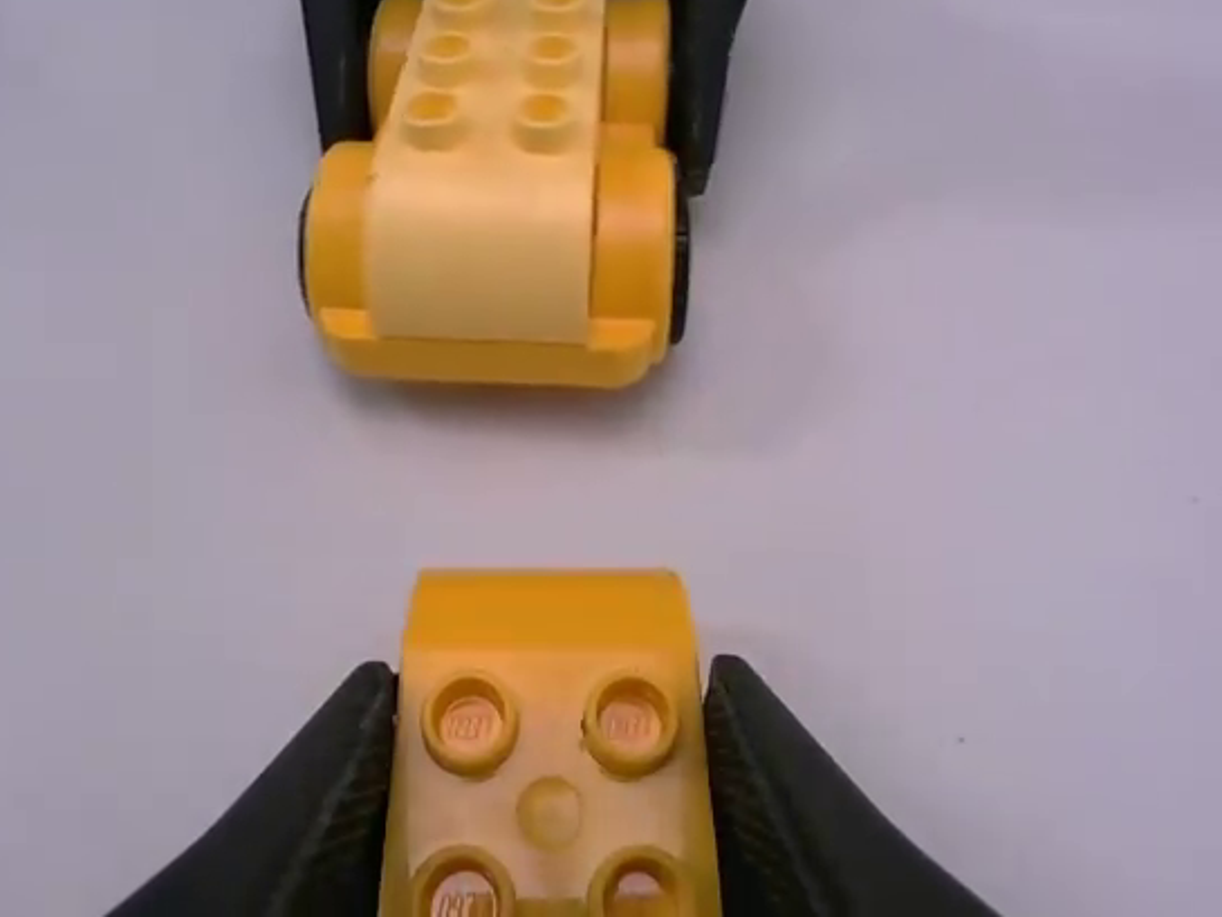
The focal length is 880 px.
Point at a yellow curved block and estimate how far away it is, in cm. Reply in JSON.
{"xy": [550, 761], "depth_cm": 8.5}
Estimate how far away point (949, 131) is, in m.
0.197
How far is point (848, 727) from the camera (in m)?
0.119
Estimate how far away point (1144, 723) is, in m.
0.119
